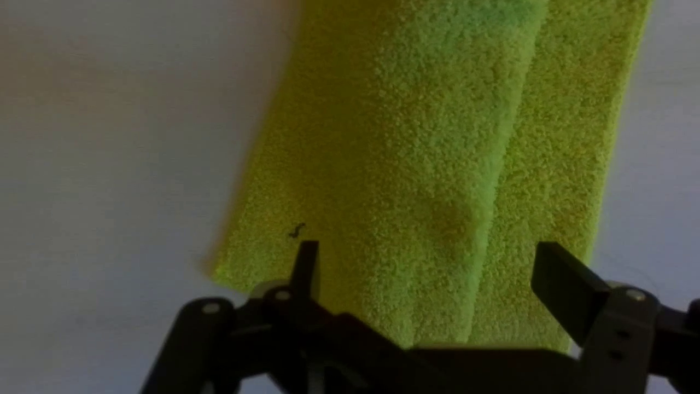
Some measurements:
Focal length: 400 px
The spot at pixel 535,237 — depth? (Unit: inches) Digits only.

7.4

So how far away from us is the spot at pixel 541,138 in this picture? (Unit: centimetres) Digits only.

18.1

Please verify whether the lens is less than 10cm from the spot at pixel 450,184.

No.

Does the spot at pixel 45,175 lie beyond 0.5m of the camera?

No.

